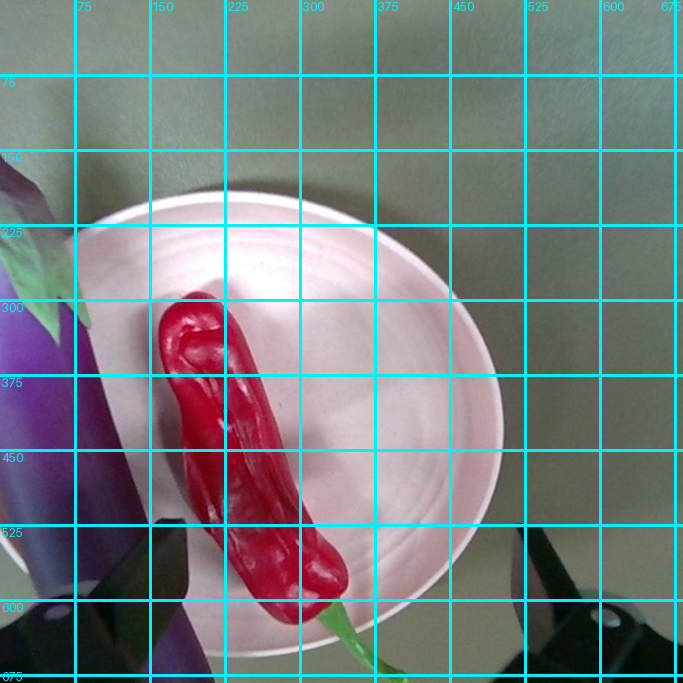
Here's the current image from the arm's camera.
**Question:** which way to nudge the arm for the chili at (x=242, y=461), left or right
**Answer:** Left.

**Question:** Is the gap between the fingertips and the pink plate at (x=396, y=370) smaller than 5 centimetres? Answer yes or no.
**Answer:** no

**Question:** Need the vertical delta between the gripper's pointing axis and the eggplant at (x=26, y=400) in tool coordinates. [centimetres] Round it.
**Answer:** Around 5 centimetres up, I think.

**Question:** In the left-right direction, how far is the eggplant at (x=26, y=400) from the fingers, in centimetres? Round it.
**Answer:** It comes to 9 centimetres to the left.

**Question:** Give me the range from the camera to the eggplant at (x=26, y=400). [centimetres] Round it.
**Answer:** Its depth is about 16 centimetres.

